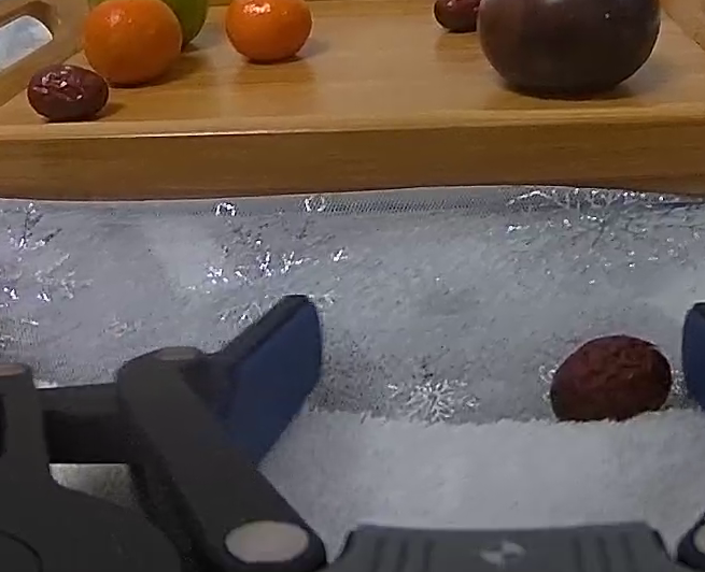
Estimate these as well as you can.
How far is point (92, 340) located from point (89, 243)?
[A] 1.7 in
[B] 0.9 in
A

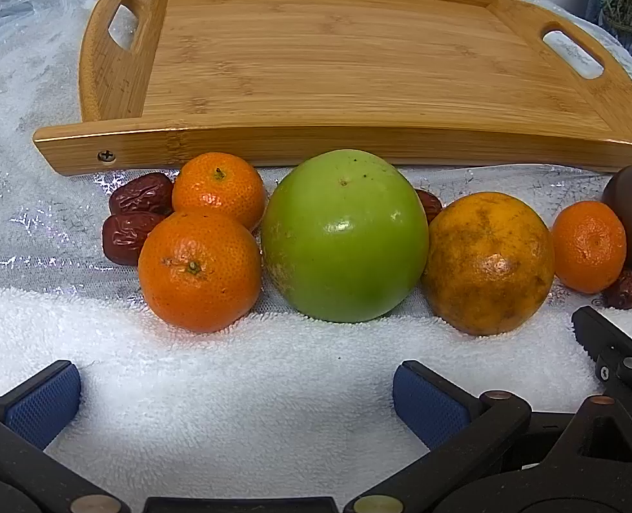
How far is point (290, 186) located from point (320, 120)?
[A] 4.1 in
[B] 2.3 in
B

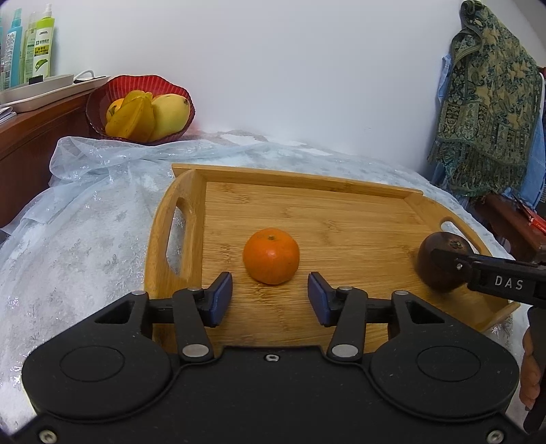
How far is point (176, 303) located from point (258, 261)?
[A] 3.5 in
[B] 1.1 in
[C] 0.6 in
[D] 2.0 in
A

